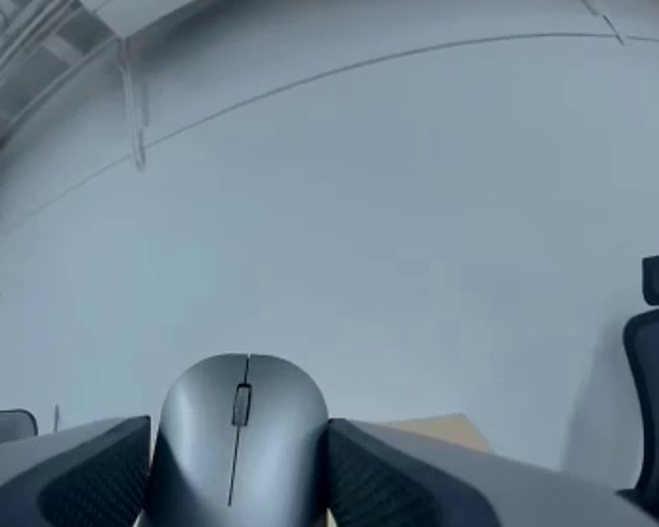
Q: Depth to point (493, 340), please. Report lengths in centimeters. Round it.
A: Close to 90 centimeters.
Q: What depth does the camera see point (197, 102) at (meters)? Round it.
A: Somewhere near 1.18 meters.
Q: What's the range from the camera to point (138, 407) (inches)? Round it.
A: Roughly 38 inches.
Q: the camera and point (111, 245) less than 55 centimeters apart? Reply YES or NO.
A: NO
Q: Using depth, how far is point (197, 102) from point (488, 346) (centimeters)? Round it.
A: About 152 centimeters, straight-line.
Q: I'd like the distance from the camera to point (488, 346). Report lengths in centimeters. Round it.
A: Estimated at 90 centimeters.
